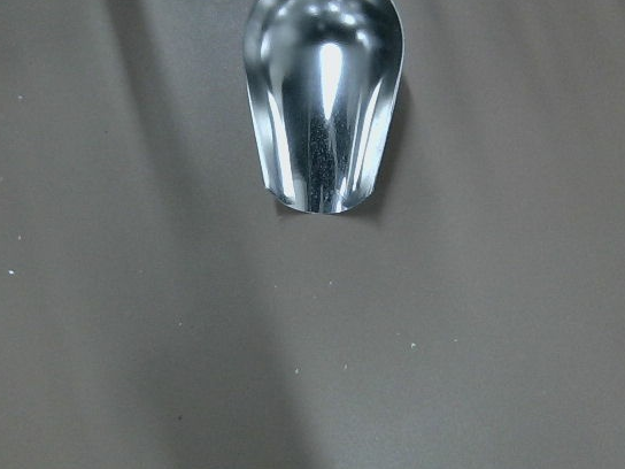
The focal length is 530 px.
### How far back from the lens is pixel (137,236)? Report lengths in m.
about 0.353 m

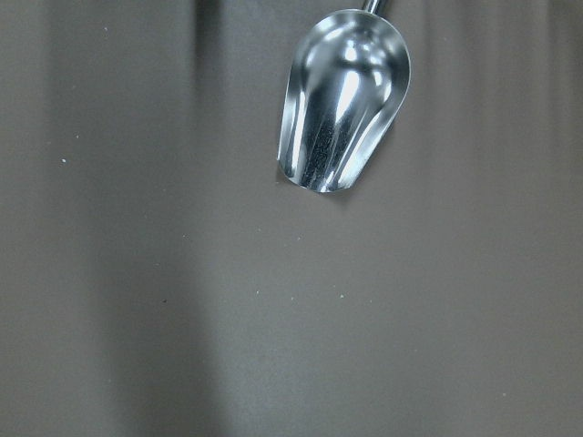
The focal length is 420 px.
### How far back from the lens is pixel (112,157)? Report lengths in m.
about 0.362 m

